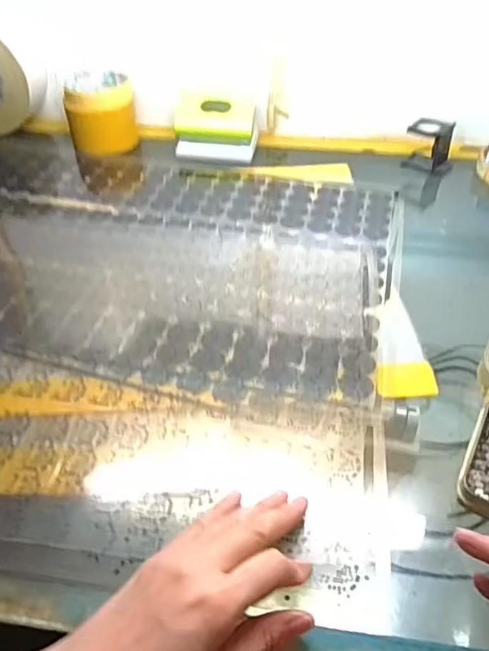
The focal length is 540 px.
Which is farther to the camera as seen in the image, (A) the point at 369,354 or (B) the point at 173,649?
(A) the point at 369,354

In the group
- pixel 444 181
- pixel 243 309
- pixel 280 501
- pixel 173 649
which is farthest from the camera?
pixel 444 181

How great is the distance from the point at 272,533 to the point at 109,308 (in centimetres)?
26.5

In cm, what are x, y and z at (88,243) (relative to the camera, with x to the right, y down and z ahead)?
(-16.1, -8.4, 56.2)

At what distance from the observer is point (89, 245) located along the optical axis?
1.835 ft

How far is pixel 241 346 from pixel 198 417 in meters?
0.080

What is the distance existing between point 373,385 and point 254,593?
0.200 metres

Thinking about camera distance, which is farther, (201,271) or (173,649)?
(201,271)

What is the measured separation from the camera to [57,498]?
1.122 feet

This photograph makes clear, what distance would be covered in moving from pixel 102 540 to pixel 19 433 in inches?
4.36

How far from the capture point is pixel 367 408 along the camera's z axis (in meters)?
0.394

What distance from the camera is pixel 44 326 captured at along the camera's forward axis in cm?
46.3

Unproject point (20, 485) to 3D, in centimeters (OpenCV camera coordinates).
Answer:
(-14.7, 10.6, 35.1)

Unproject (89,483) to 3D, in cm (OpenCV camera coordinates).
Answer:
(-10.2, 10.4, 35.0)

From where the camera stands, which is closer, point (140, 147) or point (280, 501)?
point (280, 501)

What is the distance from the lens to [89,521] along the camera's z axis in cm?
33.0

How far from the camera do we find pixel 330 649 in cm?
28.3

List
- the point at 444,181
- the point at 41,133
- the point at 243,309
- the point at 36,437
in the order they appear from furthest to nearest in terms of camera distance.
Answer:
the point at 41,133, the point at 444,181, the point at 243,309, the point at 36,437

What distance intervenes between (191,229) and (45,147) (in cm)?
32.6

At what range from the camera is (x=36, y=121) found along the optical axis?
791 mm

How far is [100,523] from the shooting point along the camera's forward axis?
328 millimetres

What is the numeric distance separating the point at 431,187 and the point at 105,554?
59.8 cm

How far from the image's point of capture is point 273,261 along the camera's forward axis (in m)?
0.531
